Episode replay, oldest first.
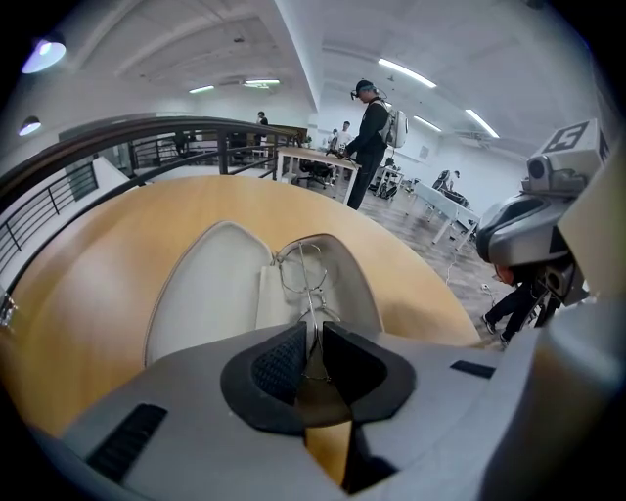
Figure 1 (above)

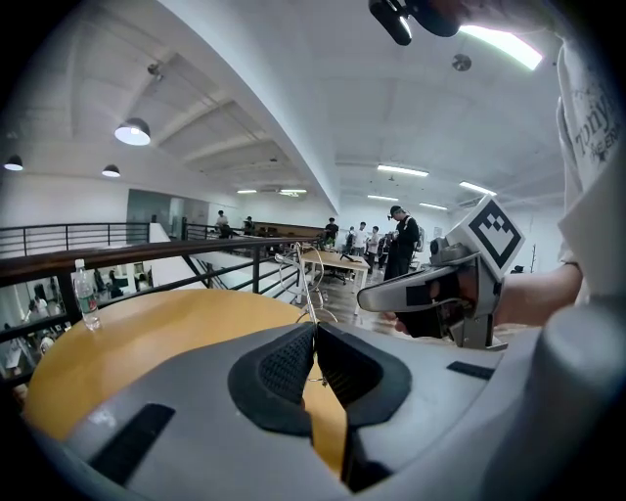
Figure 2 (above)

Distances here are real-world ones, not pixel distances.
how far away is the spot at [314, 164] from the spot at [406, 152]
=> The estimated distance from the spot at [314, 164] to the spot at [406, 152] is 281.8 cm.
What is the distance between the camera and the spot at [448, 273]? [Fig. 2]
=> The distance from the camera to the spot at [448, 273] is 12.2 cm.
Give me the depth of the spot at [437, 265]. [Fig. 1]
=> The spot at [437, 265] appears at a camera distance of 172.7 cm.
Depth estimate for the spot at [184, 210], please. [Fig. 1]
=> The estimated depth of the spot at [184, 210] from the camera is 22.7 cm.
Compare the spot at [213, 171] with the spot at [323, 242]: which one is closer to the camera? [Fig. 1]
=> From the camera's viewpoint, the closer of the spot at [213, 171] and the spot at [323, 242] is the spot at [323, 242].
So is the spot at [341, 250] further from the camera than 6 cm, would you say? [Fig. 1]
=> Yes
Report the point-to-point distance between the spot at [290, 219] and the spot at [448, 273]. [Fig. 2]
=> The vector from the spot at [290, 219] to the spot at [448, 273] has a length of 642.3 cm.
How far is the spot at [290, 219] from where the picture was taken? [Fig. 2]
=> The distance from the camera to the spot at [290, 219] is 630.3 cm.
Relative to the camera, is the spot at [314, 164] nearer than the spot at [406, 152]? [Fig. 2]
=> Yes
